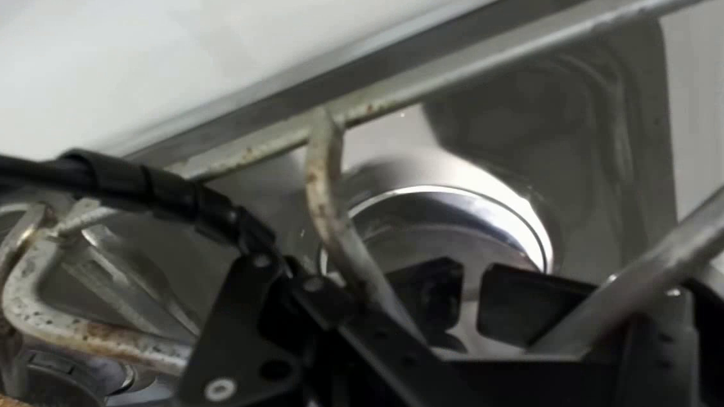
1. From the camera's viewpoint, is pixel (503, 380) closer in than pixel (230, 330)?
yes
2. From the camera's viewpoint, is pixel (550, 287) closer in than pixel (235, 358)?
no
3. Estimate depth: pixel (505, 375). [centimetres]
around 9.0cm
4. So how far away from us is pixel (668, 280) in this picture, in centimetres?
around 10.2cm
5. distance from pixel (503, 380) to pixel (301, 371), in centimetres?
around 3.7cm
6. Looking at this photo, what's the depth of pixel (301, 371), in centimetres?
around 9.1cm
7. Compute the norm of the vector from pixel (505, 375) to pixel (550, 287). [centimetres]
around 3.7cm
